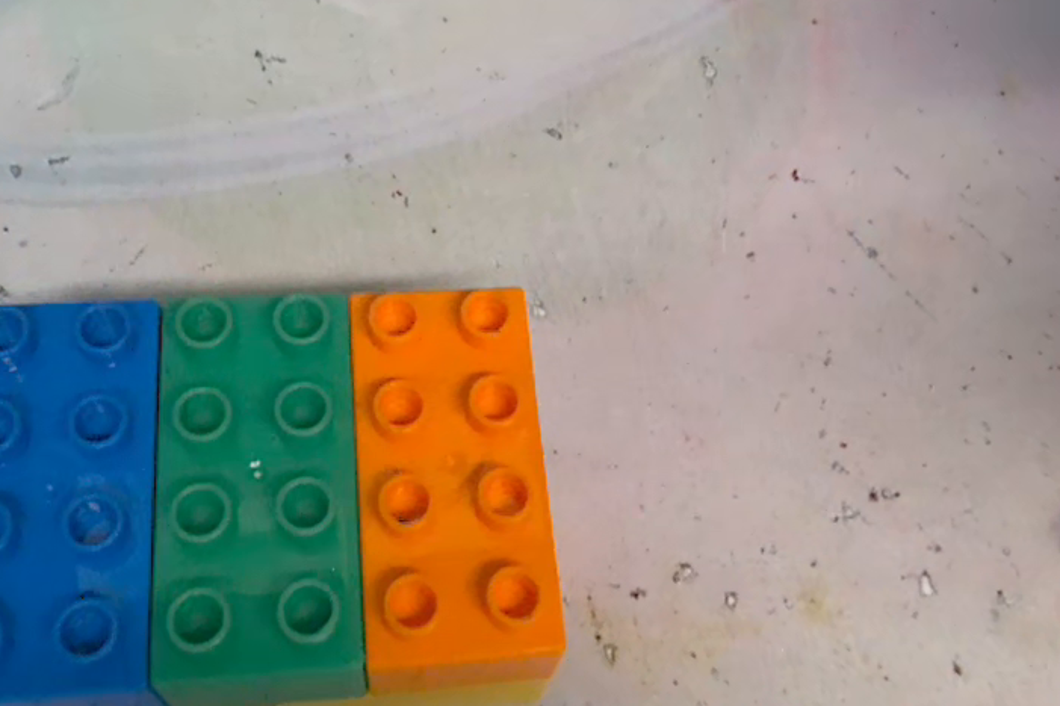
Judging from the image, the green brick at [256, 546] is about 6 cm long.
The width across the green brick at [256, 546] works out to 3 cm.
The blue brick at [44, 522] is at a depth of 16 cm.
